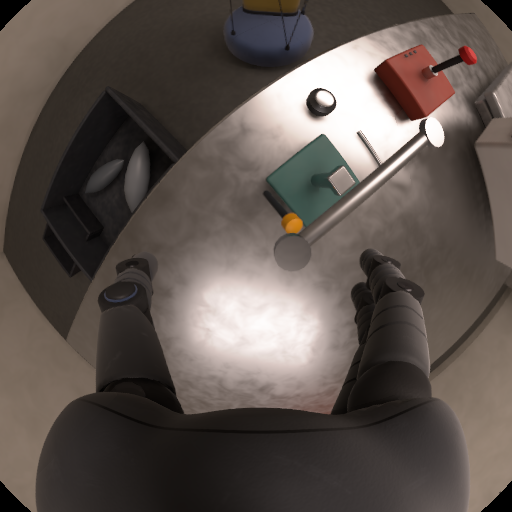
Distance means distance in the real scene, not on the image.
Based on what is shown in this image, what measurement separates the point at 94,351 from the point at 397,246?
3.504 feet

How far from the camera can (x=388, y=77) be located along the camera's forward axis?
252mm

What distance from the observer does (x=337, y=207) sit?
0.160 metres

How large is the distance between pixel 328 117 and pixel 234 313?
48.1cm

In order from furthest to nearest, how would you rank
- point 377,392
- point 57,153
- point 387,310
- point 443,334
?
point 57,153 > point 443,334 > point 387,310 > point 377,392

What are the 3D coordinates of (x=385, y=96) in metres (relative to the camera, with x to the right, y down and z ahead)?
(0.288, -0.355, 0.293)

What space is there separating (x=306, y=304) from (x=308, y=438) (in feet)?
1.539

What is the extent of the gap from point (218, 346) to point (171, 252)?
0.934 ft

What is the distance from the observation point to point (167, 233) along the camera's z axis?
41.0 centimetres

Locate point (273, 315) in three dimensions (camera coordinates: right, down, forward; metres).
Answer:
(0.042, 0.143, 0.479)

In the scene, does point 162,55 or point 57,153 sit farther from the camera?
point 57,153

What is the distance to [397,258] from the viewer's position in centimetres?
42.7

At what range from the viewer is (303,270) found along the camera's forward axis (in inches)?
17.23

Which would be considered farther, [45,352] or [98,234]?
[45,352]

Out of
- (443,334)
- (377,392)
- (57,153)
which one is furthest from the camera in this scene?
(57,153)

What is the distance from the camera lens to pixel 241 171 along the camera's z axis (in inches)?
14.46

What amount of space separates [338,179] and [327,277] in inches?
10.52

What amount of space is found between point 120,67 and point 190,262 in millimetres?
1710

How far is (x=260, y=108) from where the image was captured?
12.68 inches

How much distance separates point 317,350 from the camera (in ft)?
1.724

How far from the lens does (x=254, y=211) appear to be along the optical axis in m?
0.394

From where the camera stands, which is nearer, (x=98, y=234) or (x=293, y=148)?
(x=293, y=148)

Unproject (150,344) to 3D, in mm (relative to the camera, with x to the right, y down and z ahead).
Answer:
(-39, 33, 64)
